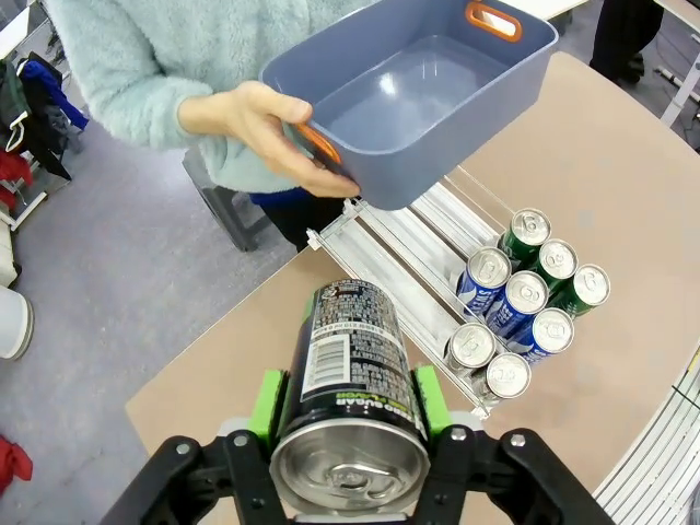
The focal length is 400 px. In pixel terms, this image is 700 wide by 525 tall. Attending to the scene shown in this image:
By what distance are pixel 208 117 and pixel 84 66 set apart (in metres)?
0.191

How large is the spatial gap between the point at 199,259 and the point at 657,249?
1.675 m

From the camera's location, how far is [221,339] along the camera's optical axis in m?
0.601

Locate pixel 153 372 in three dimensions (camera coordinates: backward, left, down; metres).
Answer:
(-1.515, 0.851, 0.458)

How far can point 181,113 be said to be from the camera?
375 millimetres

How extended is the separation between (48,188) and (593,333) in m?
2.946

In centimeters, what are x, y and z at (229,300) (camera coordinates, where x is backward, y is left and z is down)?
(-160.3, 51.2, 14.3)

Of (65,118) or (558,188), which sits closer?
(558,188)

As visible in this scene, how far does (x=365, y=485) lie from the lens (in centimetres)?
10.5

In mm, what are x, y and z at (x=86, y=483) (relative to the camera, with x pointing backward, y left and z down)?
(-1339, 1231, 1016)

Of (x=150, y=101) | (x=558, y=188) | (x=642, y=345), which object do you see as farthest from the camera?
(x=558, y=188)

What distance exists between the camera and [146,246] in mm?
1759

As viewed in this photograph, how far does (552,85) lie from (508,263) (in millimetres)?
520

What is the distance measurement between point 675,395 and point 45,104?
303.3cm

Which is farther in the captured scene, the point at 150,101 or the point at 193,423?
the point at 193,423

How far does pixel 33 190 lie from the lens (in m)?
2.108

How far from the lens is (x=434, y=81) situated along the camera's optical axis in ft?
1.387

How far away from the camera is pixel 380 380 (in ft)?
0.375

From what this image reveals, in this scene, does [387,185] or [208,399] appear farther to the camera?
[208,399]

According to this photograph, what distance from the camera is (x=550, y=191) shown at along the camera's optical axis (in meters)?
0.614

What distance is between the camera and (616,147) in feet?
2.062

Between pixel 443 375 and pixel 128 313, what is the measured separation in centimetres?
161.0

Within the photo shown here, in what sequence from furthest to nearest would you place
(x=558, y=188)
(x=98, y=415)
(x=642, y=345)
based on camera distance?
1. (x=98, y=415)
2. (x=558, y=188)
3. (x=642, y=345)
